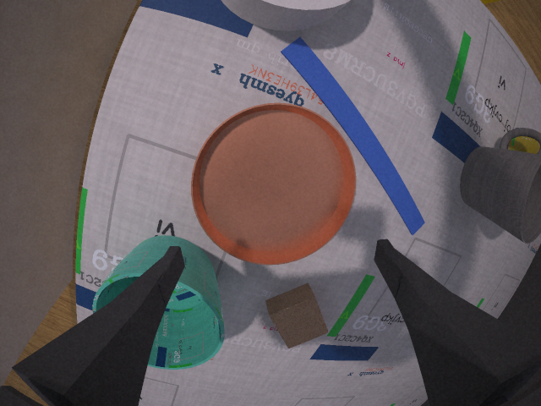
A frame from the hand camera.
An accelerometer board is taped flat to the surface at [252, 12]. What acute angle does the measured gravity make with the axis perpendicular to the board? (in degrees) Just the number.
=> 90
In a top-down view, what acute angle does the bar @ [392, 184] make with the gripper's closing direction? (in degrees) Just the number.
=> 51
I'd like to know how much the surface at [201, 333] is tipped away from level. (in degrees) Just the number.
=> 84
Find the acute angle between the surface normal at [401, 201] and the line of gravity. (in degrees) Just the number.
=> 0
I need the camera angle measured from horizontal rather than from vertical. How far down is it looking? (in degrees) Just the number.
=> 69
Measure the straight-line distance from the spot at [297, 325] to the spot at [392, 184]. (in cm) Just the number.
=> 17
